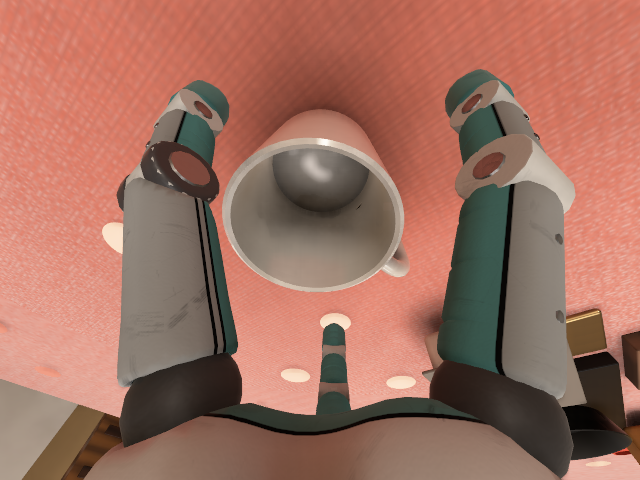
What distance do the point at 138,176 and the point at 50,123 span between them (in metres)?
0.228

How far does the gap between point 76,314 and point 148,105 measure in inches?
13.71

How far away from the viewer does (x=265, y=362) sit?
0.398 meters

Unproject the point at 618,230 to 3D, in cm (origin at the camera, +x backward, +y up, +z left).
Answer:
(-21.7, 0.9, -27.3)

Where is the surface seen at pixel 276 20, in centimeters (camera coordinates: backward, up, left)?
(-14.4, 13.3, 2.6)

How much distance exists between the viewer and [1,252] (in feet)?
0.901

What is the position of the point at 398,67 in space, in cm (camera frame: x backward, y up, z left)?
(-15.4, 11.2, -5.1)

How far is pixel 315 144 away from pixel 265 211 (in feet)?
0.278

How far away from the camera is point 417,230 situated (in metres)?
0.228

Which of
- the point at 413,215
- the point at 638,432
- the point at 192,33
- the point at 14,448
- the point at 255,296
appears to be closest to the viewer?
the point at 192,33

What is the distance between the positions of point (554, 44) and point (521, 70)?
0.060ft

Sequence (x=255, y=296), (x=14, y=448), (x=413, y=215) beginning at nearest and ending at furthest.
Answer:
(x=413, y=215)
(x=255, y=296)
(x=14, y=448)

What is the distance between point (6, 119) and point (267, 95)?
8.28 inches

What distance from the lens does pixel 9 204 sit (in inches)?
9.21

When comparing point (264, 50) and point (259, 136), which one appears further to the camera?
point (259, 136)

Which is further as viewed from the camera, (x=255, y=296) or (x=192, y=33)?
(x=255, y=296)

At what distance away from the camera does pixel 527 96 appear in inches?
6.30

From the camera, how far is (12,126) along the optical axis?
18.9cm

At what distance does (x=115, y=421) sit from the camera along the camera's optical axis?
37.80 inches

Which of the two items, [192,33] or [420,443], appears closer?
[420,443]

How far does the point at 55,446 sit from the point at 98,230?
259.5cm

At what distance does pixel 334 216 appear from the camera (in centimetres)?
20.4

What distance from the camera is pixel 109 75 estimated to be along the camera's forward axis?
0.165 metres
